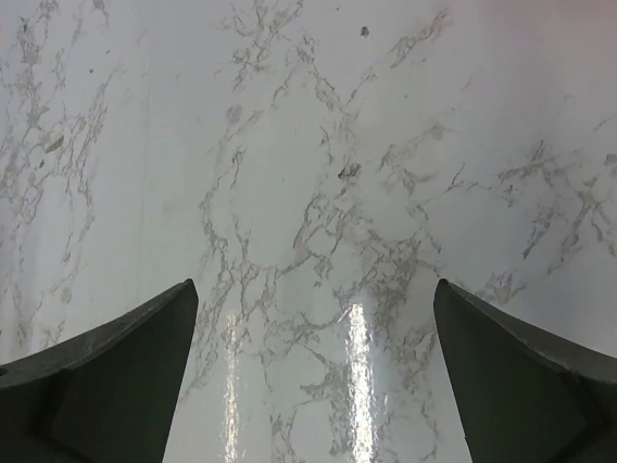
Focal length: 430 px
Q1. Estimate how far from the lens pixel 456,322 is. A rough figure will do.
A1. 13 cm

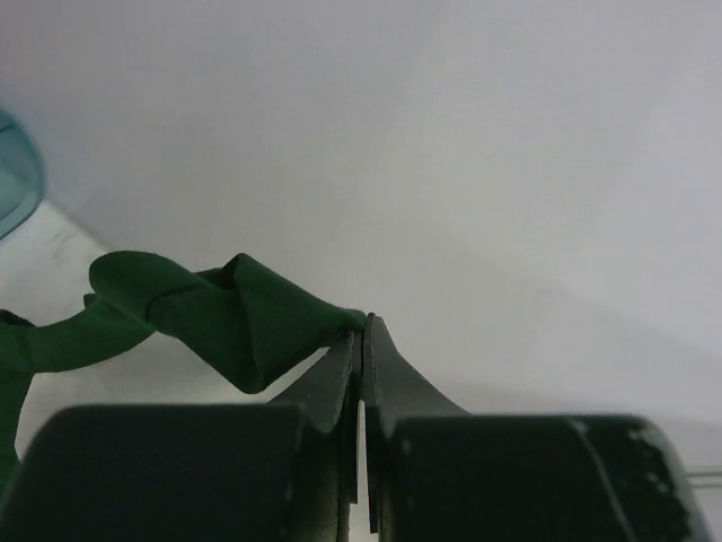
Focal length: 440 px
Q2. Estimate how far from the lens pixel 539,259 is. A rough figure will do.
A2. 49 cm

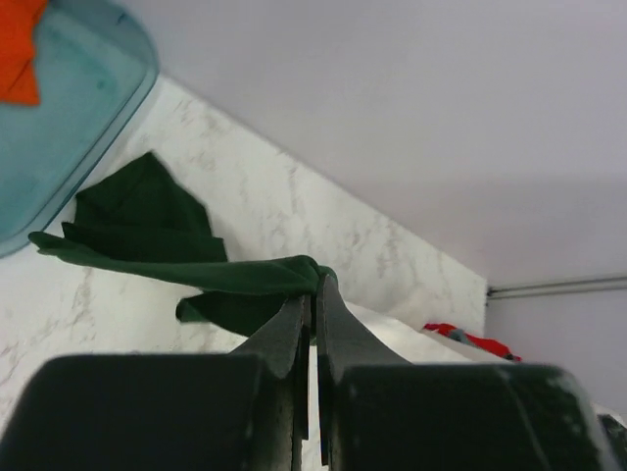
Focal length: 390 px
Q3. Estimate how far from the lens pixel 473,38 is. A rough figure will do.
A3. 42 cm

